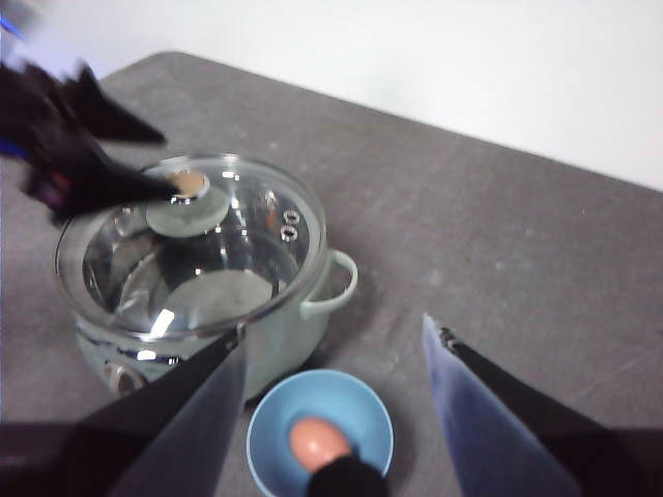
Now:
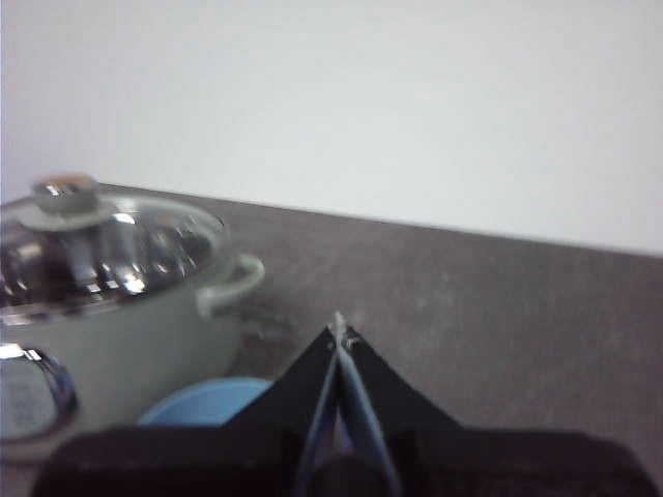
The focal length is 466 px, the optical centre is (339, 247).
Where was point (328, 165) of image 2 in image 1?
[423, 71]
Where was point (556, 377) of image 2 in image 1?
[614, 375]
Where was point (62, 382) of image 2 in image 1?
hidden
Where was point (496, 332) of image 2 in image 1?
[567, 313]
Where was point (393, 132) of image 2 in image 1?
[503, 45]
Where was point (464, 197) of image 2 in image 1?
[569, 128]
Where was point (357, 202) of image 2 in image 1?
[448, 115]
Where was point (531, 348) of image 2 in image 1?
[598, 337]
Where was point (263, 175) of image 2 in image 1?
[350, 71]
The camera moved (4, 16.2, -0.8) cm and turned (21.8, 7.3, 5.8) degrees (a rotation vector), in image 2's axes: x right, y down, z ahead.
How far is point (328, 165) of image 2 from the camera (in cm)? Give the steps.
Same point in image 1: (423, 71)
Lens distortion: small
Corrected for the turn = (423, 71) rotated by (-21.8, -7.3, -5.8) degrees = (351, 253)
Parallax in y = 253 - 165 = 88 px
Pixels from centre = 253 - 247 = 6 px
Depth = (focal length * move down - pixels from centre * move ahead) / parallax = (466 * 16.2 - 6 * (-0.8)) / 88 = (7549.2 - (-4.8)) / 88 = 7554 / 88 = 85.8 cm
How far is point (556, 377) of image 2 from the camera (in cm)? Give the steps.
Same point in image 1: (614, 375)
Lens distortion: small
Corrected for the turn = (614, 375) rotated by (-21.8, -7.3, -5.8) degrees = (602, 549)
Parallax in y = 549 - 377 = 172 px
Pixels from centre = 549 - 247 = 302 px
Depth = (focal length * move down - pixels from centre * move ahead) / parallax = (466 * 16.2 - 302 * (-0.8)) / 172 = (7549.2 - (-241.6)) / 172 = 7790.8 / 172 = 45.3 cm
